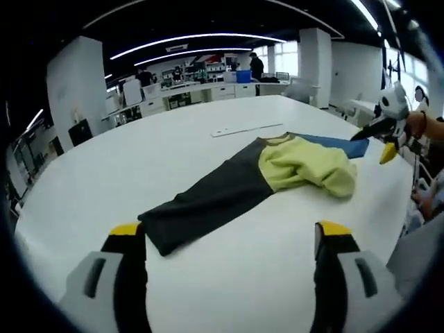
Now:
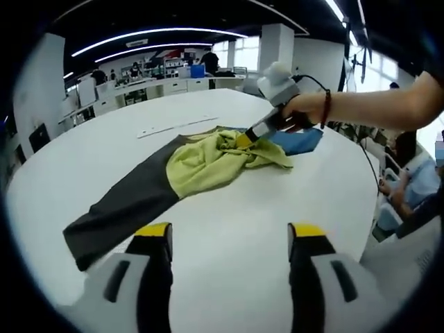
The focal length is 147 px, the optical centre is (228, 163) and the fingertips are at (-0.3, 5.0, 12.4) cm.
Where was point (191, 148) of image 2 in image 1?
[275, 150]
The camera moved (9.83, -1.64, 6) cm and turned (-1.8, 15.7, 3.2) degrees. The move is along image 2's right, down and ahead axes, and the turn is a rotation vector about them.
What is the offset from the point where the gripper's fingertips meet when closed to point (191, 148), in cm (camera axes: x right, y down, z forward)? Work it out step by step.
Match in image 1: (275, 150)
Lens distortion: too large to triangulate
Estimated depth ≈ 31.8 cm
Right of the camera ≈ -8.3 cm
Down from the camera ≈ -3.5 cm
From the fingertips = (right, down, depth) - fingertips = (-8.3, -3.5, 31.8) - (-0.3, 5.0, 12.4) = (-8.0, -8.5, 19.4) cm
Between the fingers? no
